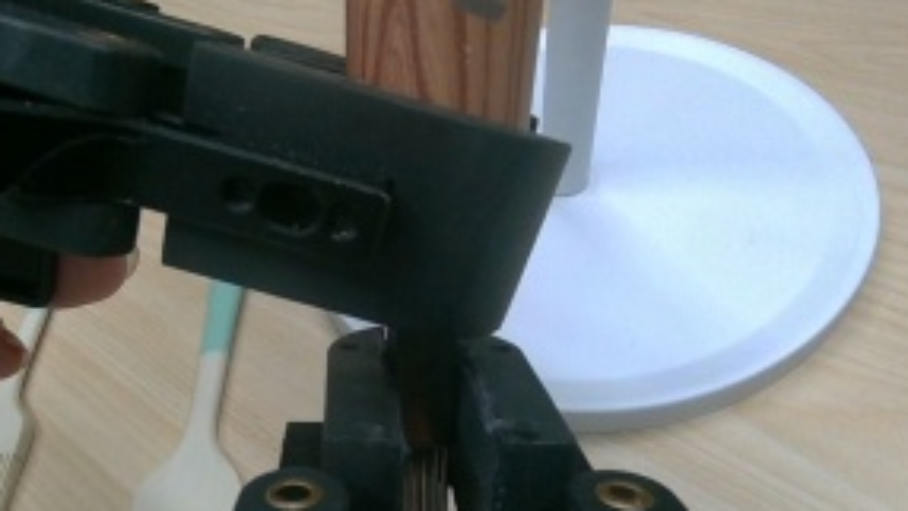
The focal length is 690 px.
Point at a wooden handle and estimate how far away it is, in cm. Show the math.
Position in the image: (439, 17)
Edges: (347, 44), (534, 44)
Span in pixels = 534 - 347 = 187 px
True span: about 2.3 cm
Depth = focal length * true span / span in pixels = 690 * 2.3 / 187 = 8.5 cm
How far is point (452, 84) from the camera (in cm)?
8.4
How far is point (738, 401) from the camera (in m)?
0.214
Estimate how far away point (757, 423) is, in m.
0.210
